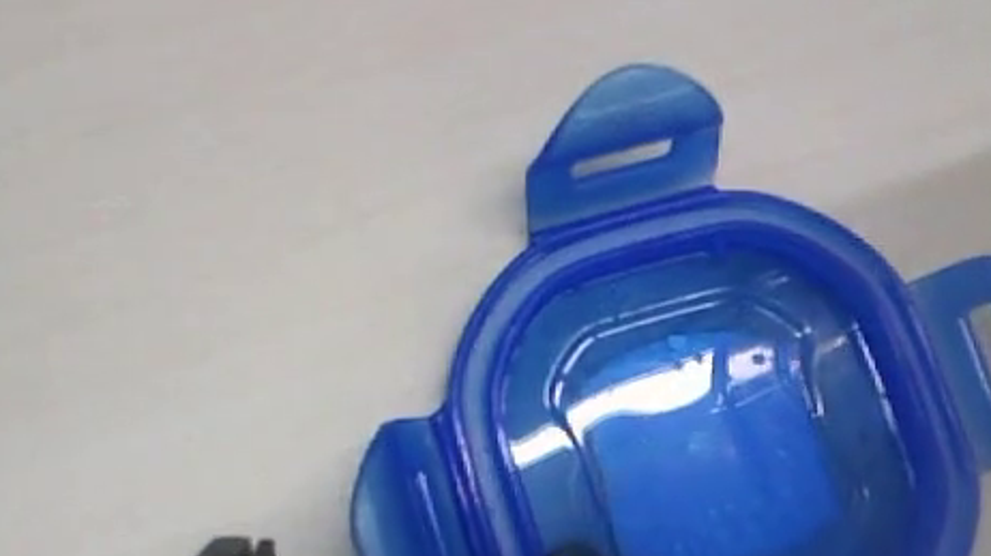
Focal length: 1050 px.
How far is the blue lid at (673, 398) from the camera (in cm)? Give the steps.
Physical size: about 8.7 cm
Edge pixels: (471, 320), (976, 517)
Size in the image = sqrt((976 - 471)^2 + (517 - 320)^2) = 542 px
Depth = focal length * physical size / size in the image = 1050 * 8.7 / 542 = 16.9 cm
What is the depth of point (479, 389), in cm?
17.3
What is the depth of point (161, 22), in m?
0.196
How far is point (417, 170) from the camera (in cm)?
19.2
